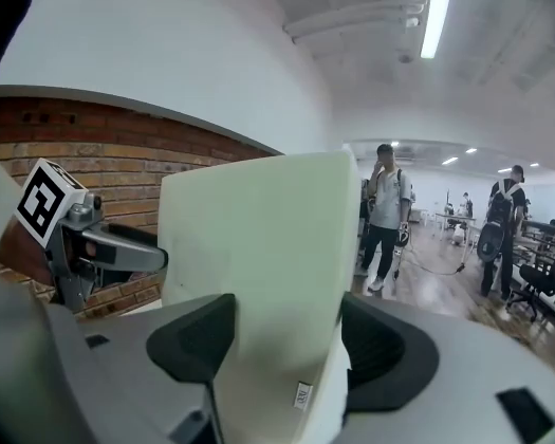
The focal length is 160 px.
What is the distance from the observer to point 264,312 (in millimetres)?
82

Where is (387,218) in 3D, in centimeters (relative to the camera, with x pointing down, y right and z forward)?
(-3.6, 119.4, 153.1)

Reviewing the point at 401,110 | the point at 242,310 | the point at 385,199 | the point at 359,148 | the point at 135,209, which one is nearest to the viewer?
the point at 242,310

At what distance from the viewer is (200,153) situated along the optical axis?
2.695 feet

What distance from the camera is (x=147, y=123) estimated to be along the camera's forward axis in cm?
54.6

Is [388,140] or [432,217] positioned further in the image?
[432,217]

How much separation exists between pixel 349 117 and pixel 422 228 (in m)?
4.801

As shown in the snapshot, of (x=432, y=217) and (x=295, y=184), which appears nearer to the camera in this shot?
(x=295, y=184)

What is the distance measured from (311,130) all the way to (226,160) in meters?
1.309

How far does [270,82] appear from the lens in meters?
1.008

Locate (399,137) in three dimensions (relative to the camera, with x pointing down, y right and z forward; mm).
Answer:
(-1441, 2076, 2136)

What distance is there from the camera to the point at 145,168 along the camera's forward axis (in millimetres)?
591

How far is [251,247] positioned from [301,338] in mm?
56

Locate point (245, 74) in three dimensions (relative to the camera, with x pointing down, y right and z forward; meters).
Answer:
(-0.943, -0.213, 0.799)

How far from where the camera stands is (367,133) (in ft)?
7.816

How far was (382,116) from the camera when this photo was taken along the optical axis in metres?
2.170

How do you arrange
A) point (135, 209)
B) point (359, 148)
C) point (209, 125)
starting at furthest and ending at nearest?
1. point (359, 148)
2. point (209, 125)
3. point (135, 209)

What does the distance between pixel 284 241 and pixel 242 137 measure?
3.425ft

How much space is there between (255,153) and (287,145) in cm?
32.8

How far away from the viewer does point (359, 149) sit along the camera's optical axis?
5.369 metres

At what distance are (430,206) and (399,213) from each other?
4650 millimetres

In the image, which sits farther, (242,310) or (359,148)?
(359,148)

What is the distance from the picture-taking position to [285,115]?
1.265 m
